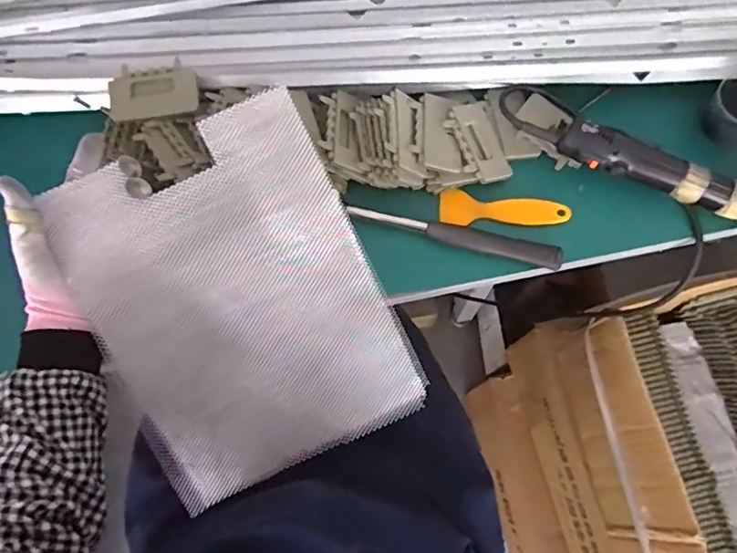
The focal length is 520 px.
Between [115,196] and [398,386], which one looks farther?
[398,386]

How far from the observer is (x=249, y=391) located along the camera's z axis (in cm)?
50.8

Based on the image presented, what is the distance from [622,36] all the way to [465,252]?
267 millimetres

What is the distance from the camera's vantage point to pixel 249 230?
48.7 centimetres

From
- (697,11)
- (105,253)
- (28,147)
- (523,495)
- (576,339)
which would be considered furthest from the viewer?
(523,495)

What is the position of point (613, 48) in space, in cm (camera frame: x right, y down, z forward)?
(24.8, -23.0, 52.3)

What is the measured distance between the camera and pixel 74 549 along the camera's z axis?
1.289 ft

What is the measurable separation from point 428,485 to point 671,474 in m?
0.282

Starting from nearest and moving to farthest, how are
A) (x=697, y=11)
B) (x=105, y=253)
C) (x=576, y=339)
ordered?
1. (x=105, y=253)
2. (x=697, y=11)
3. (x=576, y=339)

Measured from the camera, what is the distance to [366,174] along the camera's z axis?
0.516 metres

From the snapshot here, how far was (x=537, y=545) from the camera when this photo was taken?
35.70 inches

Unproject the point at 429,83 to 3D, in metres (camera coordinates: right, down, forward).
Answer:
(0.063, -0.201, 0.538)

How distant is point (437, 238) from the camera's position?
1.695 ft

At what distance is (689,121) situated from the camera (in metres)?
0.564

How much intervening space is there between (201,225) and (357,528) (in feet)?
0.961

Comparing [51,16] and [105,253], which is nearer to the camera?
[105,253]

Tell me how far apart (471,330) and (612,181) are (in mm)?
791

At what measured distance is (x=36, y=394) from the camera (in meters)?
0.430

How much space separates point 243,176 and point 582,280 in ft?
2.843

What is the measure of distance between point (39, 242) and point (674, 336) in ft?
2.521

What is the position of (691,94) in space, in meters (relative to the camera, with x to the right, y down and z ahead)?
(0.347, -0.195, 0.554)

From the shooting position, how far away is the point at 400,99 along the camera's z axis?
1.722 ft
